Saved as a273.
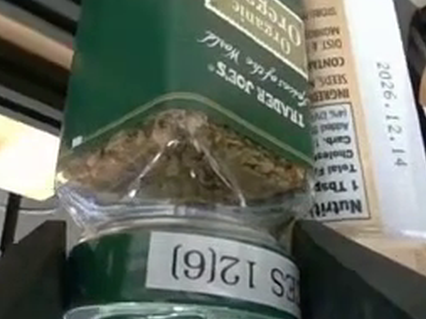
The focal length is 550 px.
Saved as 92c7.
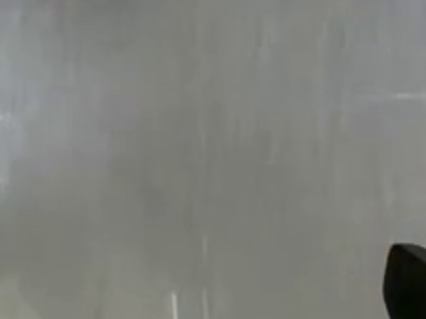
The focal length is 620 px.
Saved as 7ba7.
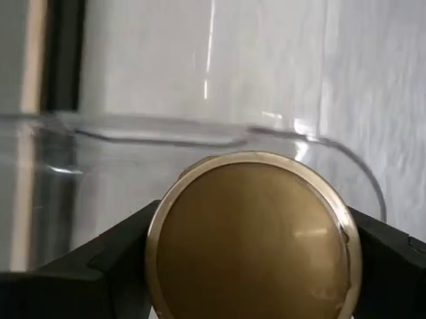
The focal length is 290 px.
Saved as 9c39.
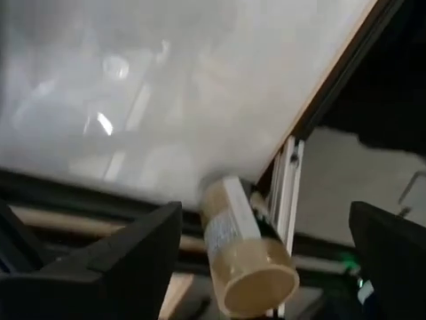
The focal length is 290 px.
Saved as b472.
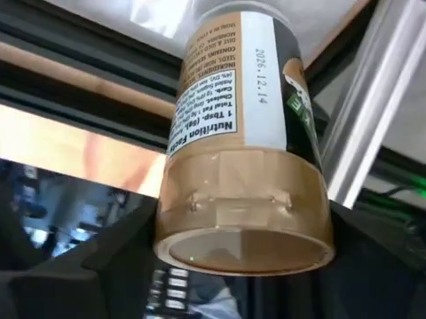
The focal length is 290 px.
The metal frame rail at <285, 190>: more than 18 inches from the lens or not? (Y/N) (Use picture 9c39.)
N.

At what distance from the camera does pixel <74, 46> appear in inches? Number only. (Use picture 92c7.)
9.5

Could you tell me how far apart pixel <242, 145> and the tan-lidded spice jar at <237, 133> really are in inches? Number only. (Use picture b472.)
0.2

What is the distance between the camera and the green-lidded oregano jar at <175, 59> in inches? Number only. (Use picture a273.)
4.1

